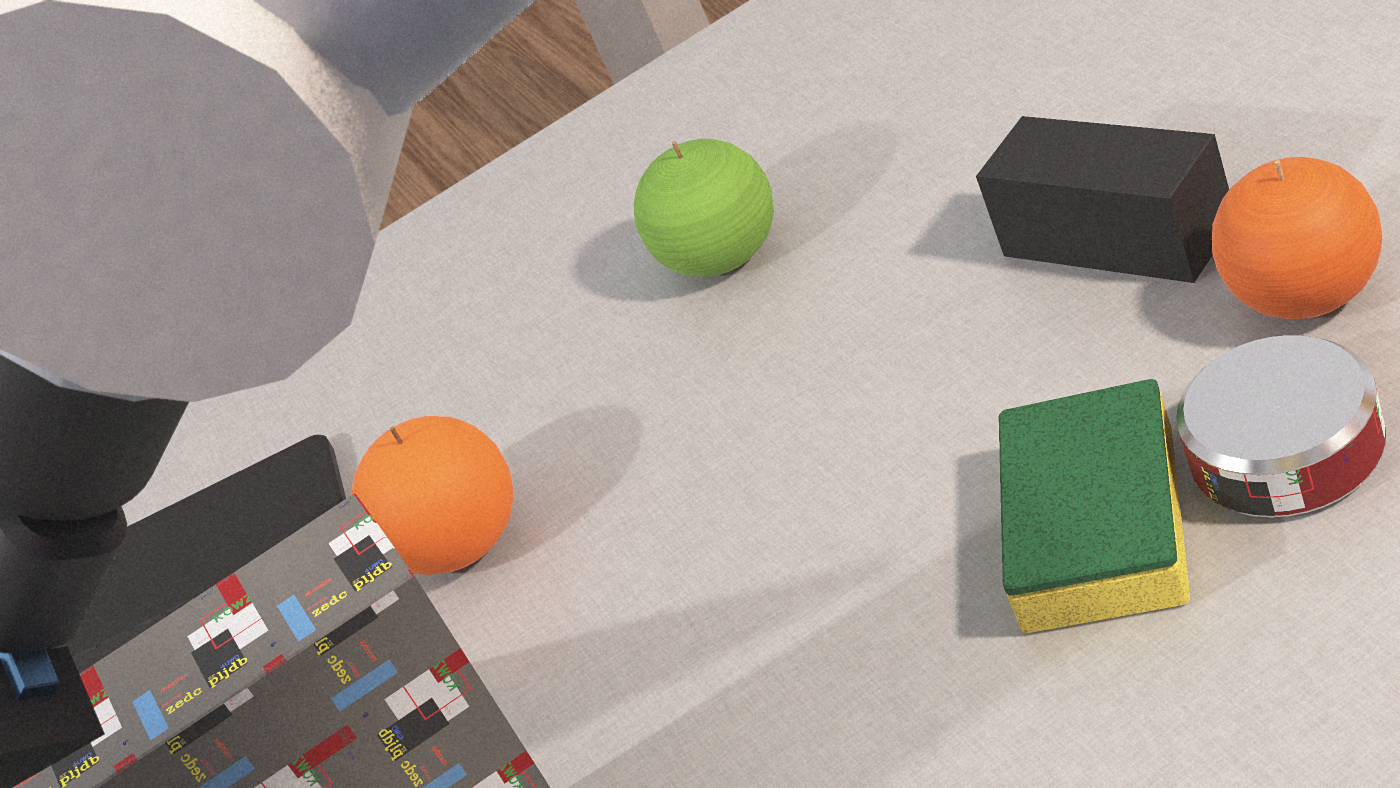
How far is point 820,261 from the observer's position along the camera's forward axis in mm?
1200

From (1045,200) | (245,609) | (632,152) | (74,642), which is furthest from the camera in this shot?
(632,152)

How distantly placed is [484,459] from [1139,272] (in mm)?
337

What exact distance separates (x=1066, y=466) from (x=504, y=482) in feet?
0.943

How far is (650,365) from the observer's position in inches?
46.71

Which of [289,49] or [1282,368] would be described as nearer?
[289,49]

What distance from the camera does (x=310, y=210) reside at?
0.458 m

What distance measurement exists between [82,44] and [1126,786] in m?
0.570

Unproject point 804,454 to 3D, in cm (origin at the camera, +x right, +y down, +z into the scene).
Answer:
(5.2, 3.0, 108.8)

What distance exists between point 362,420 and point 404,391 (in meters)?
0.029

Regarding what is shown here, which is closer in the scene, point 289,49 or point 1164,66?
point 289,49

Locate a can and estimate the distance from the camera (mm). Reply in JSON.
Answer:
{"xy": [1282, 426], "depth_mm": 936}

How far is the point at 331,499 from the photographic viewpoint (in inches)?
46.46

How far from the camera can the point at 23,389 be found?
0.527 m

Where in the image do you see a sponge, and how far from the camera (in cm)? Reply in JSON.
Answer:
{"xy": [1090, 508], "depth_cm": 94.6}

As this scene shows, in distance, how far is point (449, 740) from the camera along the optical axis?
2.794 ft

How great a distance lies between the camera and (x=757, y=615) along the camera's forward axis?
1017 mm

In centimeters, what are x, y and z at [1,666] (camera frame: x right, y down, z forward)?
(-18.7, 7.3, 59.1)

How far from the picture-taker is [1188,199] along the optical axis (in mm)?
1058
